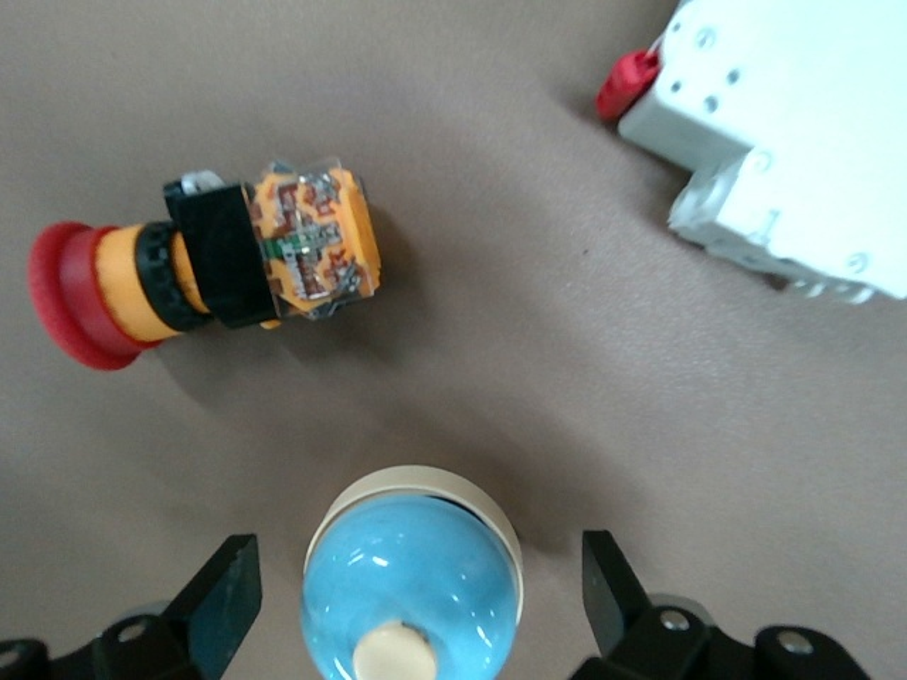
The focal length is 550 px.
Centering the claw on the white circuit breaker means moving it 7.3 cm to the right and 11.4 cm up.
